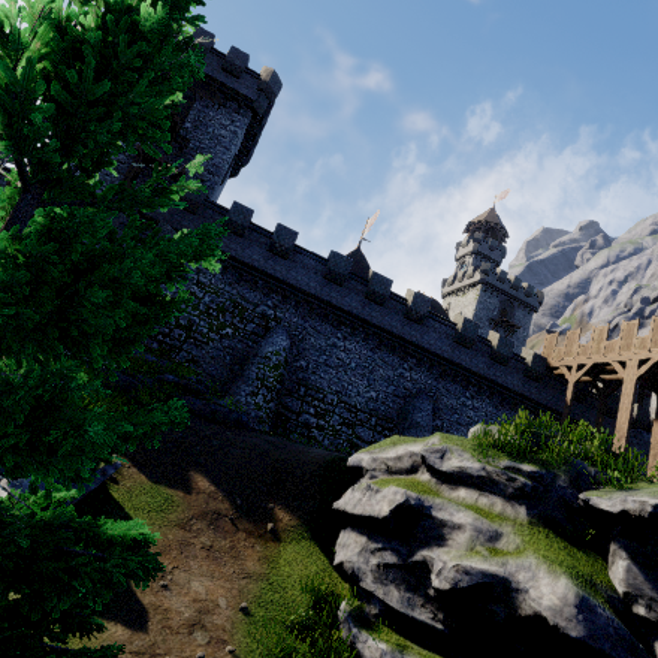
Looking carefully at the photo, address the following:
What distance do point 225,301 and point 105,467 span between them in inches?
660

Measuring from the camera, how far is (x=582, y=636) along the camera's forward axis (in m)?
9.27

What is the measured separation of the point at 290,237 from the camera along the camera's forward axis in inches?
1142

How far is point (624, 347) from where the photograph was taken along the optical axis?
95.8ft

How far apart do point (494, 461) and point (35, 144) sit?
11489mm

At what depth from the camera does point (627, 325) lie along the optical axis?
1167 inches

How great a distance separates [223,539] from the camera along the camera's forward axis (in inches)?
553

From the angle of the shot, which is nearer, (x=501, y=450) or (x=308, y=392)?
(x=501, y=450)

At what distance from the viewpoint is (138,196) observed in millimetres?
4793

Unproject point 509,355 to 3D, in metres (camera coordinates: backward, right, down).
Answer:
(-33.47, 12.33, 1.76)

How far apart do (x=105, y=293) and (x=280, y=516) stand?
14536 millimetres

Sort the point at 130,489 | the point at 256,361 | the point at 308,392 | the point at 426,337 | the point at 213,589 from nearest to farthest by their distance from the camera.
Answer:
the point at 213,589, the point at 130,489, the point at 256,361, the point at 308,392, the point at 426,337

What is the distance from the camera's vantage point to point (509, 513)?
11419 millimetres

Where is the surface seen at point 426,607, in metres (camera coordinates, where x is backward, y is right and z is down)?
(-11.18, 2.20, 6.30)

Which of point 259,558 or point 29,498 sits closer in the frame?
point 29,498

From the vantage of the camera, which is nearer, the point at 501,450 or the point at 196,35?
the point at 501,450

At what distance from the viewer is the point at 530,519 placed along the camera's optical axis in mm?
11233

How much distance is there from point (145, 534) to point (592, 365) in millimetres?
32033

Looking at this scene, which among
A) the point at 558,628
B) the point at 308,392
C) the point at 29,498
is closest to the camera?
the point at 29,498

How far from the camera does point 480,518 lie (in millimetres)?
11220

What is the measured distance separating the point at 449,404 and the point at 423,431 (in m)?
3.57

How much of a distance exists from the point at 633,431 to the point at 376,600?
107ft

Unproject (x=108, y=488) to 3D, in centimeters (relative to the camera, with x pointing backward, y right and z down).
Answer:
(-1352, -627, 451)
